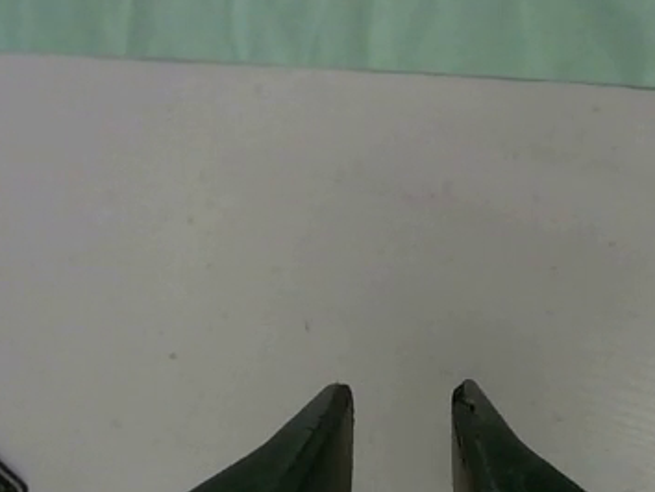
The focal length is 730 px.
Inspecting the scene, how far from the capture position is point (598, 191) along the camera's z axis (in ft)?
0.720

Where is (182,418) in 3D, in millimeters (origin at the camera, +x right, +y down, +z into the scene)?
(-64, 77, 331)

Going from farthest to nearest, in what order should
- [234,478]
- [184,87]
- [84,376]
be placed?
[84,376] > [184,87] > [234,478]

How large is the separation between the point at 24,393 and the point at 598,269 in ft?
0.961

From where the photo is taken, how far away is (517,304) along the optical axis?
9.44 inches

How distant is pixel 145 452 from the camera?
1.139 ft

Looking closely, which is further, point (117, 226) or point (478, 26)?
point (117, 226)

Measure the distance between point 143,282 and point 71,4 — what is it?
0.375 feet

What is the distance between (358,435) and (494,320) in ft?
0.252

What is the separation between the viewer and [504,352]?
24.5cm

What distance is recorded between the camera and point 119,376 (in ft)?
1.134

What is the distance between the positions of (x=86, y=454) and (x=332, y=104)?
0.726ft

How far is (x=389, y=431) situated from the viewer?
27.5cm

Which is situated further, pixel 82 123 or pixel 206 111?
pixel 82 123

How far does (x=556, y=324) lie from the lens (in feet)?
0.767

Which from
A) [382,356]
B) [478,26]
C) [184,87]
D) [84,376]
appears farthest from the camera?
[84,376]

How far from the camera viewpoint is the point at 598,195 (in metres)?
0.220

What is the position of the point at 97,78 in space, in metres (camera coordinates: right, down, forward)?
(-0.092, -0.067, 0.315)

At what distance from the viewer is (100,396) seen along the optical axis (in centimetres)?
35.5

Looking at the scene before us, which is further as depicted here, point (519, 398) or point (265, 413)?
point (265, 413)

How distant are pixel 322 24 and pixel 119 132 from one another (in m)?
0.104

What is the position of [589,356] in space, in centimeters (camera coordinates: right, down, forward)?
(8.6, 3.6, 23.0)

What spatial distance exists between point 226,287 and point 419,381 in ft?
0.292
